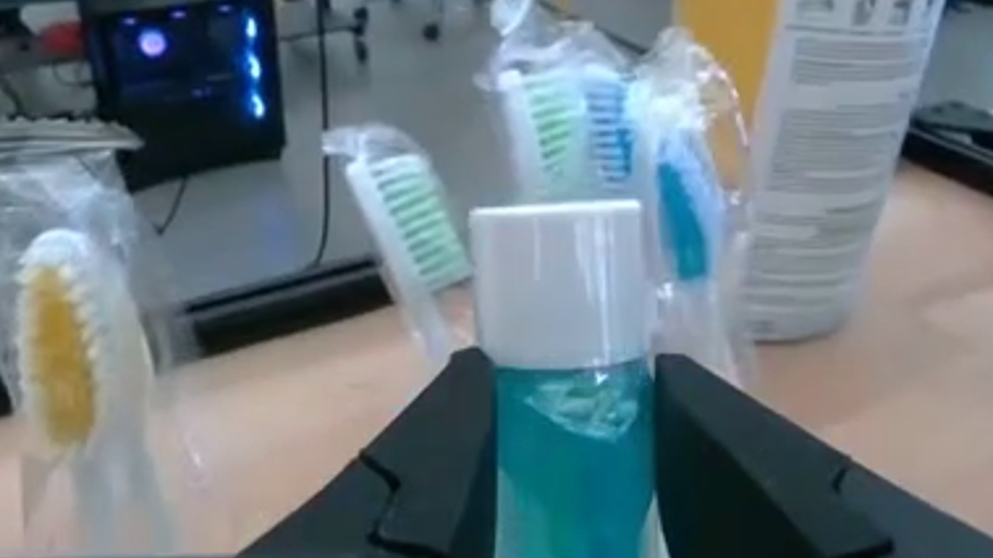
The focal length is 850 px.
1. how far away is the white cap from the camera in this shot
[1] 6.1 cm [2] 10.1 cm [3] 28.5 cm [4] 17.0 cm
[2]
2. I'd like to know the width of the white cap.
[1] 2.2 cm [2] 1.1 cm
[1]
